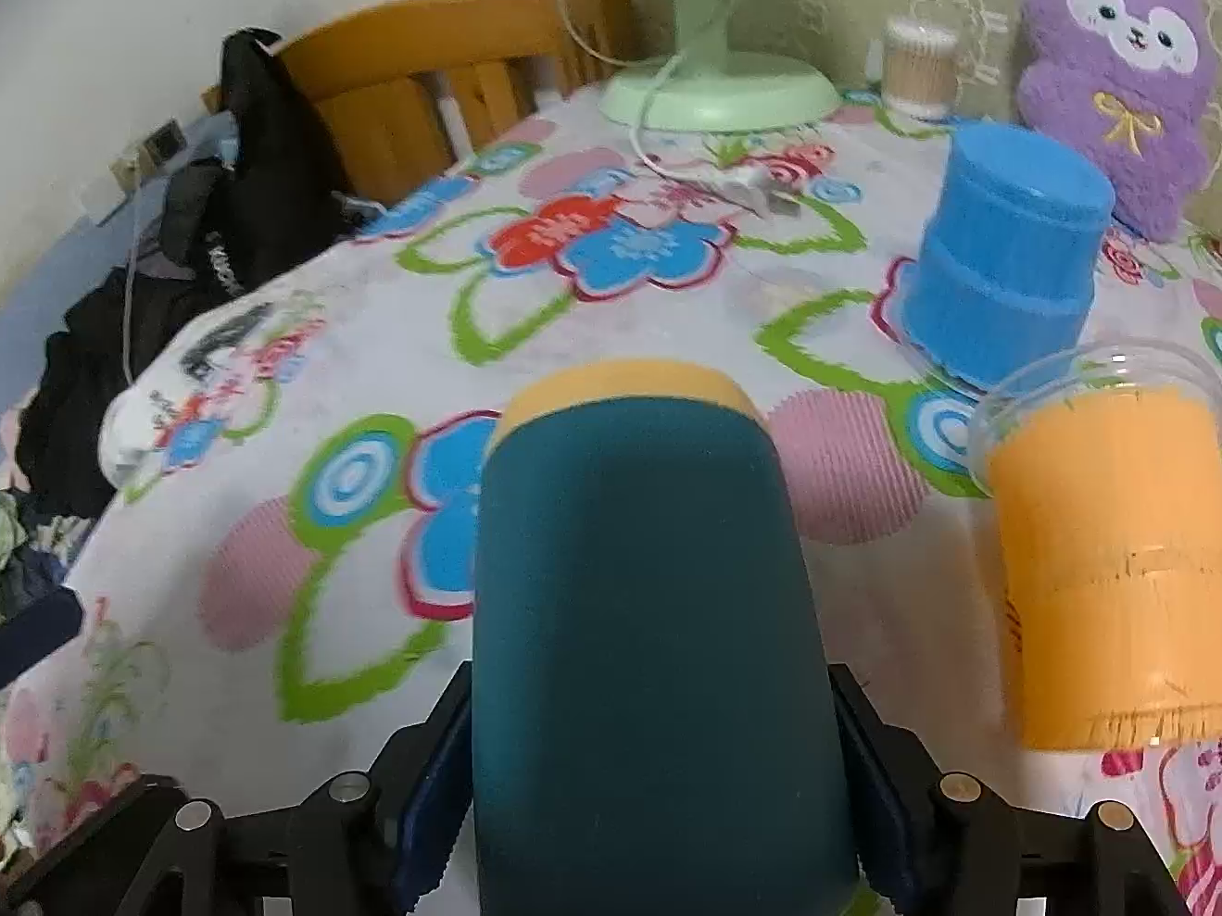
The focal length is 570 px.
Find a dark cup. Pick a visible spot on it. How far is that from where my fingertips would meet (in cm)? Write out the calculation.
Where the fingertips would meet: pixel (659, 684), depth ≈ 12.9 cm
Dark cup: pixel (650, 682), depth ≈ 7.9 cm
Forward = object depth - fingertip depth = 7.9 - 12.9 = -5.0 cm
Right of the fingertips ≈ -0.2 cm
Down from the fingertips ≈ -1.4 cm
Straight-line distance = √(forward² + right² + down²) = √((-5.0)² + (-0.2)² + (-1.4)²) = 5.2 cm
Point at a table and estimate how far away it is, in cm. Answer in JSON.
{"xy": [363, 357], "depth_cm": 21.4}
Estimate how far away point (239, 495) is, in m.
0.186
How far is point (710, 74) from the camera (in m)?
0.299
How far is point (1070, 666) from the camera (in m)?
0.089
